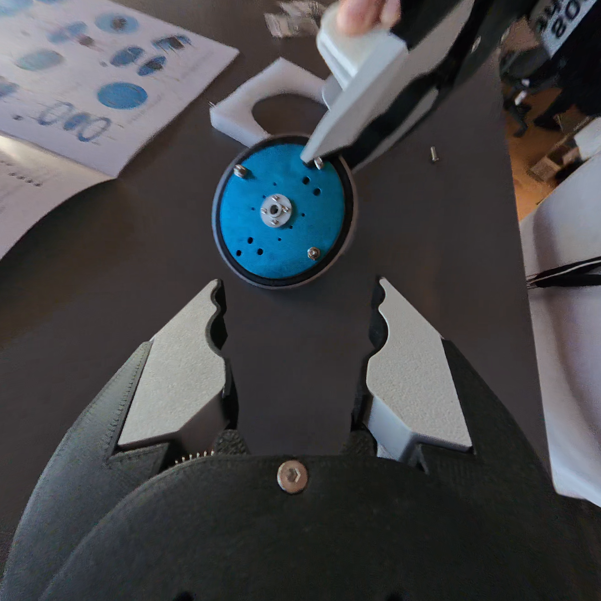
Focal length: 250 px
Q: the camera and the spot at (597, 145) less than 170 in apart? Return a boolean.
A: true
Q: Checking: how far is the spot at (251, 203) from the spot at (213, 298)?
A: approximately 2.7 in
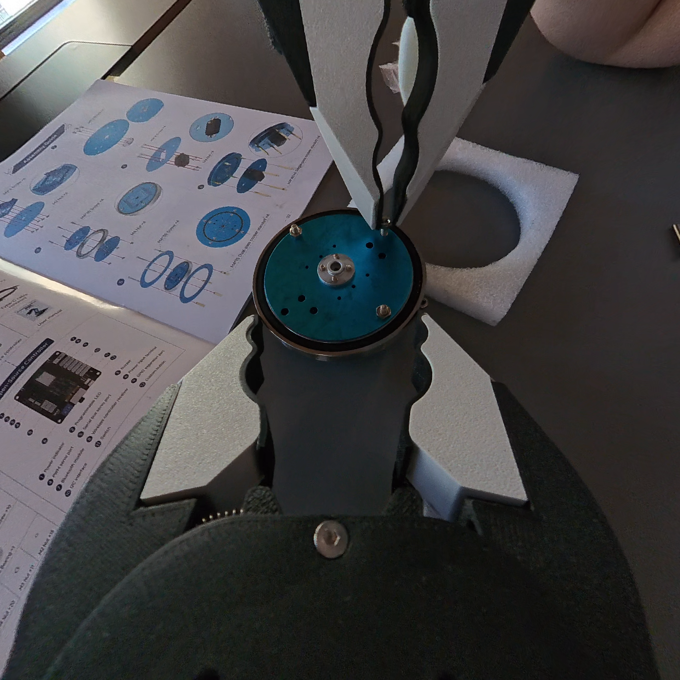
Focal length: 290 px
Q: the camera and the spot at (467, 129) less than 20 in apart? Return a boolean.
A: true
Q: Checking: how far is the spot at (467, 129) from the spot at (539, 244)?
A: approximately 5.1 in
